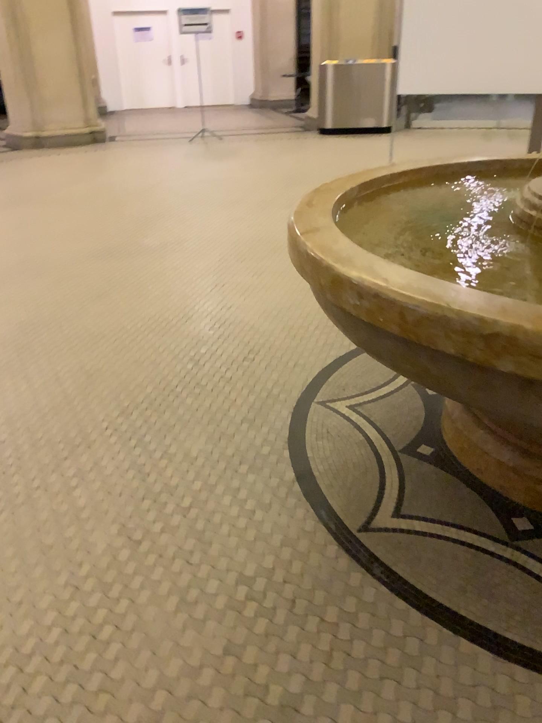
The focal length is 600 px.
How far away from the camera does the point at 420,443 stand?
2.09m

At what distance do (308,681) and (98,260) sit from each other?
3273 mm

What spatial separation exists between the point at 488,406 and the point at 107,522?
1.15 meters

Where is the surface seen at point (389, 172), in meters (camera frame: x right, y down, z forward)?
(0.46, -0.70, 2.30)

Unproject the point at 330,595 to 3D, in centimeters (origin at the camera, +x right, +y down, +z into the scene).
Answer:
(15, 61, 151)

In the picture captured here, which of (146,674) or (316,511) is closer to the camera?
(146,674)

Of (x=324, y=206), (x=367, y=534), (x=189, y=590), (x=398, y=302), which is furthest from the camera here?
(x=324, y=206)

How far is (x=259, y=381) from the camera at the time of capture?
251 cm

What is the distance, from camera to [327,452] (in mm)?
2055

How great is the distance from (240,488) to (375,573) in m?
0.52

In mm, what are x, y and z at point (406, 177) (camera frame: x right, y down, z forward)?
(533, -685, 2328)

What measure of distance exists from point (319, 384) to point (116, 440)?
2.64 feet

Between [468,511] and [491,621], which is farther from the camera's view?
[468,511]

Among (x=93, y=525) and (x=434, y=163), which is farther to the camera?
(x=434, y=163)

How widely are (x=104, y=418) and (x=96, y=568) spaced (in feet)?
2.50

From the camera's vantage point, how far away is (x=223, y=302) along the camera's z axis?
10.9ft

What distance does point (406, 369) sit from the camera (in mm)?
1334

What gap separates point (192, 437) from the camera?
215 cm

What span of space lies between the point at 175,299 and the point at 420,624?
2340 millimetres

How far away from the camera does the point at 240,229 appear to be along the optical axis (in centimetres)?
462

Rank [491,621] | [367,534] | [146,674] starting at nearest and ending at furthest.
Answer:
[146,674], [491,621], [367,534]

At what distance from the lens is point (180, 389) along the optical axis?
8.09 ft

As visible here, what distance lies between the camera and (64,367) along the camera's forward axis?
2666 millimetres
